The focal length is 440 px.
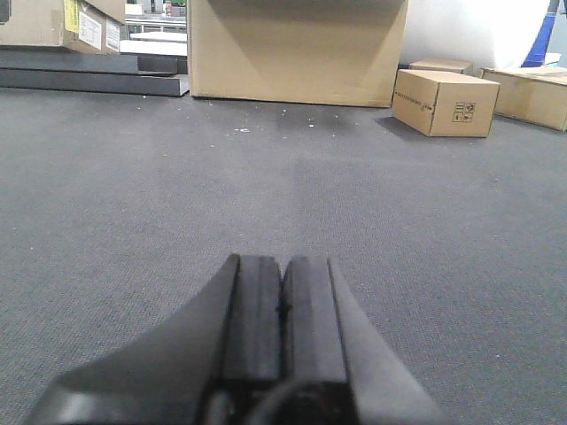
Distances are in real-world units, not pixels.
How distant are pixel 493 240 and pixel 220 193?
291mm

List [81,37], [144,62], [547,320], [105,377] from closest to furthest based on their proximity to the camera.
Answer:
[105,377] → [547,320] → [81,37] → [144,62]

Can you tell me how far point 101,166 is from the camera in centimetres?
56.1

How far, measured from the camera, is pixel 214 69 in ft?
2.998

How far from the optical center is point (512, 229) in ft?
1.488

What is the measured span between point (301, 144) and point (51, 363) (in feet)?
1.629

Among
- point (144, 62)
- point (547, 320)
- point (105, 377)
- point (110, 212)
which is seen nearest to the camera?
point (105, 377)

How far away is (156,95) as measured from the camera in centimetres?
95.0

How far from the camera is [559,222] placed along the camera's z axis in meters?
0.475

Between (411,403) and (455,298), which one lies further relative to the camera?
(455,298)

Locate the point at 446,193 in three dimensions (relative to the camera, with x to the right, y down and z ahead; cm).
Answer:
(21.1, 0.4, 53.4)

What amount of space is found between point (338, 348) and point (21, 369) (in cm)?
24.7

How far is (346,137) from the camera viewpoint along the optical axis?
740 millimetres

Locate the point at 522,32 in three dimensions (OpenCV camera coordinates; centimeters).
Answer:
(62.0, -39.5, 109.4)

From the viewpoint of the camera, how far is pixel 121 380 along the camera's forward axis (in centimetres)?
6.3

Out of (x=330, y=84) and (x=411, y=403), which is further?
(x=330, y=84)

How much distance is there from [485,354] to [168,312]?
213 mm

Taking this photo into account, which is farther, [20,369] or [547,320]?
[547,320]

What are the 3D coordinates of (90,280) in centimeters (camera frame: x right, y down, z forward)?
(-14.1, 6.9, 33.6)

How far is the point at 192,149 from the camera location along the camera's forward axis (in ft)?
2.098

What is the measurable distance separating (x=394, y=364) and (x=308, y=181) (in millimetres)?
476

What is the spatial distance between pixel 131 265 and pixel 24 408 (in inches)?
5.49

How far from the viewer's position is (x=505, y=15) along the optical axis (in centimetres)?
100.4
